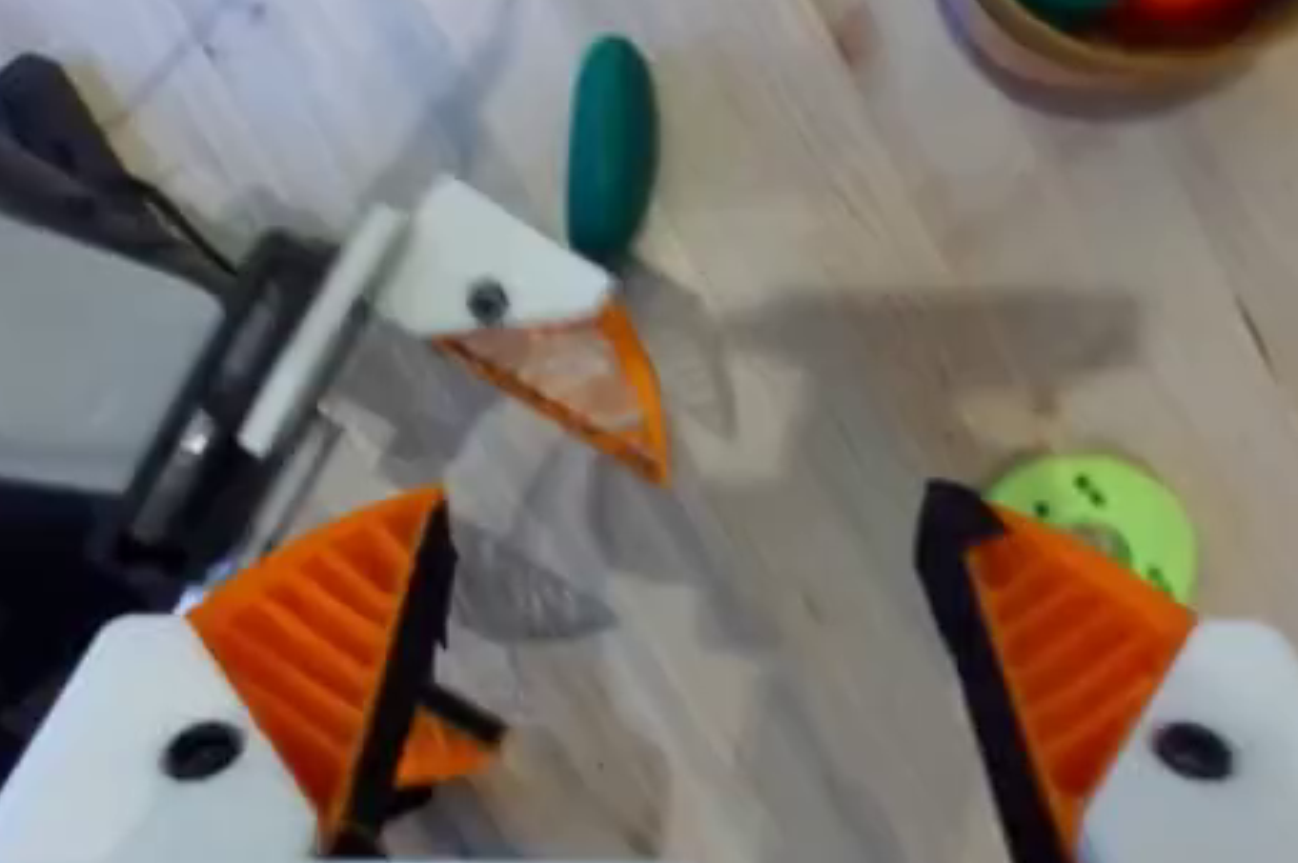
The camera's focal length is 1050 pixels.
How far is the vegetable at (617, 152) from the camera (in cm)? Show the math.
True span ≈ 3.5 cm
Edges: (567, 152), (656, 152)
Span in pixels = 656 - 567 = 89 px
Depth = focal length × true span / span in pixels = 1050 × 3.5 / 89 = 41.3 cm
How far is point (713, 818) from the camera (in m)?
0.48
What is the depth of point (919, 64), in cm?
41.4
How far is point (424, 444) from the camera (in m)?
0.46
